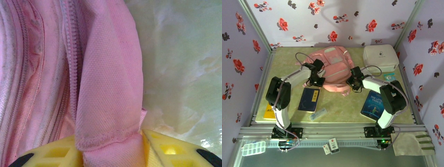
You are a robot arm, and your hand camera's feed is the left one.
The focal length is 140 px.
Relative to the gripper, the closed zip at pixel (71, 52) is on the left.
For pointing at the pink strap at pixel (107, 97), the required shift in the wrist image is up.
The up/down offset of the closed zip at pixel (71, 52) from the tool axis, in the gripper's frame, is 0.06 m up.
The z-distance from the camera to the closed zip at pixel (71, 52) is 0.08 m.
